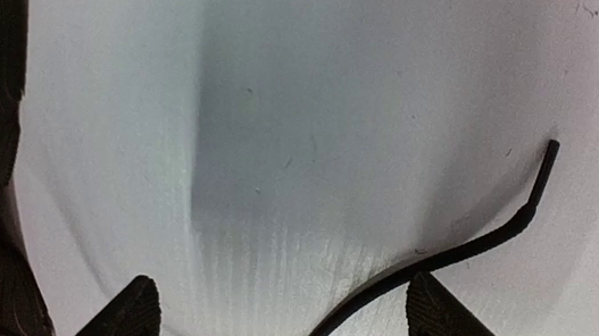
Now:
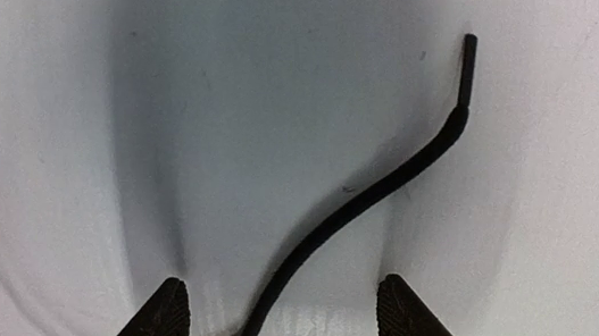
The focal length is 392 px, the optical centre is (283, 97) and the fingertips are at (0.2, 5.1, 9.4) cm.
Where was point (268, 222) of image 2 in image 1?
[346, 265]
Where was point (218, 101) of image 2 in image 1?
[321, 162]
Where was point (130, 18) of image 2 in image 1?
[246, 75]
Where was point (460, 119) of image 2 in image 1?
[526, 217]
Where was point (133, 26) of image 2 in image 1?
[248, 84]
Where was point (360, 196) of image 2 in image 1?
[429, 259]
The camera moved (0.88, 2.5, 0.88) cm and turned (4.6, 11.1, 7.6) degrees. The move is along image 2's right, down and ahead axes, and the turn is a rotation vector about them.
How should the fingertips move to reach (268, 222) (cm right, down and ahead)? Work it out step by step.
In image 1: (346, 265)
Lens distortion: too large to triangulate
Depth by eye ≈ 9.7 cm
Right of the camera = (x − centre x) × depth ÷ focal length = (268 − 283) × 9.7 ÷ 392 = -0.4 cm
Down from the camera = (y − centre y) × depth ÷ focal length = (222 − 97) × 9.7 ÷ 392 = 3.1 cm
Offset = (right, down, depth) − fingertips = (-0.4, 3.1, 9.7) − (0.2, 5.1, 9.4) = (-0.6, -2.0, 0.3) cm
Is that point where the fingertips would close? maybe
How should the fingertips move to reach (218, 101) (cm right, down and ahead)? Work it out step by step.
In image 1: (321, 162)
Lens distortion: small
Corrected for the turn = (321, 162) rotated by (-4.6, -11.1, -7.6) degrees = (256, 194)
Parallax in y = 194 − 101 = 93 px
Pixels from centre = 194 − 97 = 97 px
Depth = (focal length × move down − pixels from centre × move ahead) ÷ parallax = (392 × 2.5 − 97 × 0.88) ÷ 93 = (980 − 85.36) ÷ 93 = 894.64 ÷ 93 = 9.6 cm
Right of the camera = (x − centre x) × depth ÷ focal length = (218 − 283) × 9.6 ÷ 392 = -1.6 cm
Down from the camera = (y − centre y) × depth ÷ focal length = (101 − 97) × 9.6 ÷ 392 = 0.1 cm
Offset = (right, down, depth) − fingertips = (-1.6, 0.1, 9.6) − (0.2, 5.1, 9.4) = (-1.8, -5.0, 0.2) cm
Is that point where the fingertips would close? no
